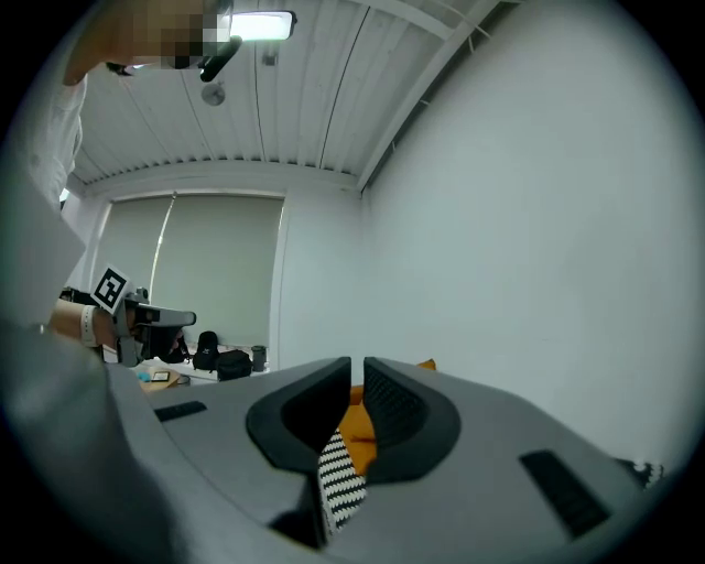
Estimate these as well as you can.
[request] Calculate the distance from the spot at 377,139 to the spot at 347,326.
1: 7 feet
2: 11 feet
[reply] 1: 7 feet
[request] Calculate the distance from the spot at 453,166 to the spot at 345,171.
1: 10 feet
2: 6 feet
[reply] 2: 6 feet
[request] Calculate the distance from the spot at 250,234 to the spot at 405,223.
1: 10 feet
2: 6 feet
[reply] 2: 6 feet
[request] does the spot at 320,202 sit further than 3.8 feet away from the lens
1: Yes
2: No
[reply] 1: Yes
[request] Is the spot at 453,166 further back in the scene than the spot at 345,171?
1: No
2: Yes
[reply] 1: No
